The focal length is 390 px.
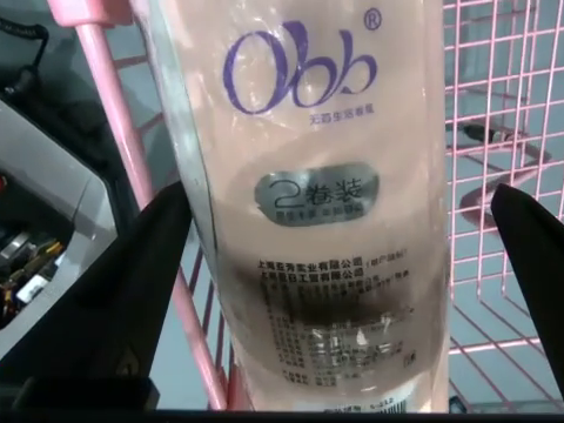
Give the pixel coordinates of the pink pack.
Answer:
[314, 235]

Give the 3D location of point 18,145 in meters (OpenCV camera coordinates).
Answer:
(-0.394, -0.100, 0.611)

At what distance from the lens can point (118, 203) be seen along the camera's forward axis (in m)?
0.67

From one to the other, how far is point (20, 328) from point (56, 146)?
345mm

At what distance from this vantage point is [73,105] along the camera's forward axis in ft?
2.58

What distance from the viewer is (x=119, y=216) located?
27.07 inches

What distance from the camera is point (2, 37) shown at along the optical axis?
73.3 centimetres

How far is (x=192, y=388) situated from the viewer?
106.0cm

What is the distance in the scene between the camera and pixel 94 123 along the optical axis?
2.631ft

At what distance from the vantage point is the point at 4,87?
0.61 m

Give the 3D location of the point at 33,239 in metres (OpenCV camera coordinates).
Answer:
(-0.455, 0.051, 0.748)

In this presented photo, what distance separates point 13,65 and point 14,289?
427 millimetres

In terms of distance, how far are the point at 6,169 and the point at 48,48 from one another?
0.879 ft

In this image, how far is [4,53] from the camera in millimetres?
746

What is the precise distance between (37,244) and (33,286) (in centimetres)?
7.8
